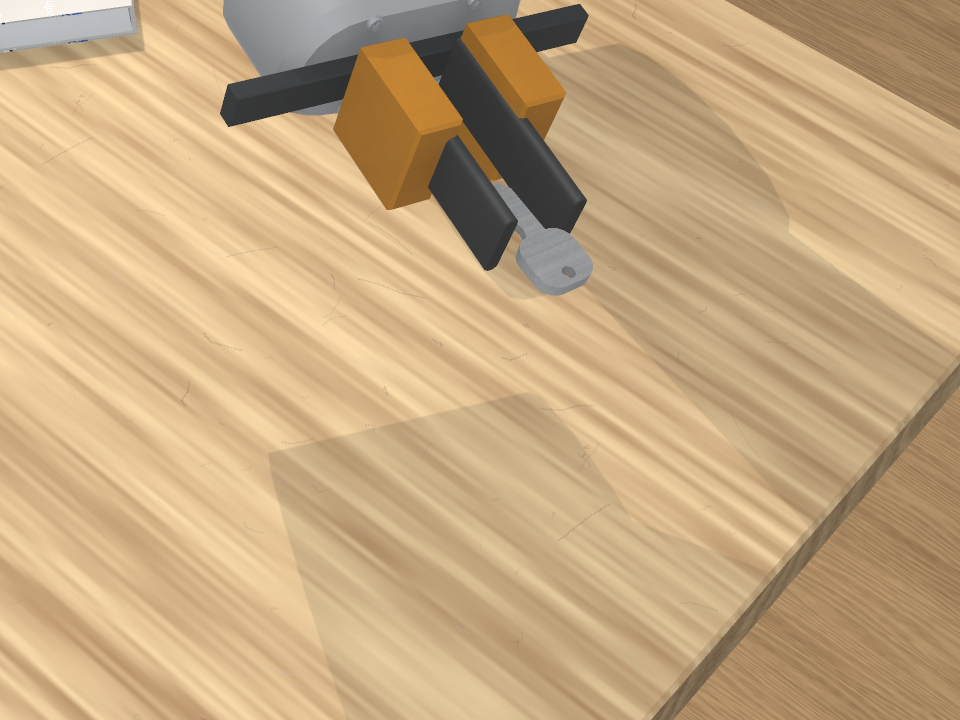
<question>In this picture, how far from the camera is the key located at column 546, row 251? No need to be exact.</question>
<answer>481 mm</answer>
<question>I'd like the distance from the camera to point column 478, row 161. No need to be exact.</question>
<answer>518 mm</answer>
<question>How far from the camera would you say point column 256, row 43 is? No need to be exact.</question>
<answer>498 mm</answer>
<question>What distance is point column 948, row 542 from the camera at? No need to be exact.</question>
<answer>1599 mm</answer>
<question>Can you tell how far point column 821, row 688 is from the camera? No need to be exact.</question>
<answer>1514 mm</answer>
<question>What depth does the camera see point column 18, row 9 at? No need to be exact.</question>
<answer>749 mm</answer>
